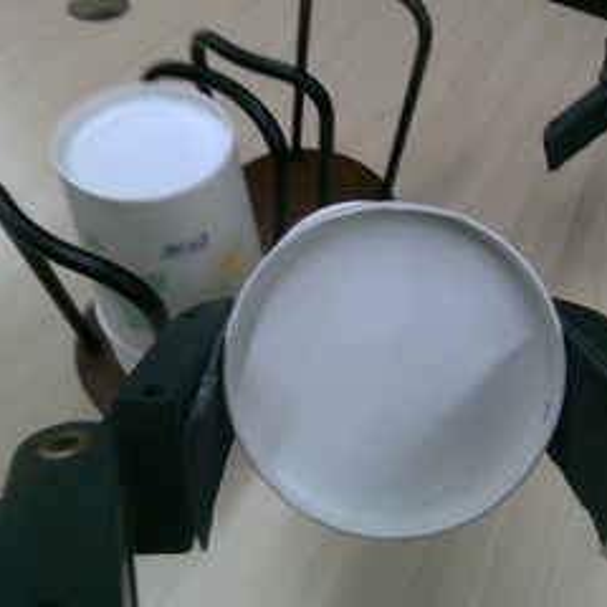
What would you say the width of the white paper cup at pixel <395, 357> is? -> approx. 5.1 centimetres
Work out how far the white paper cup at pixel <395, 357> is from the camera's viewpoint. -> approx. 8.6 centimetres
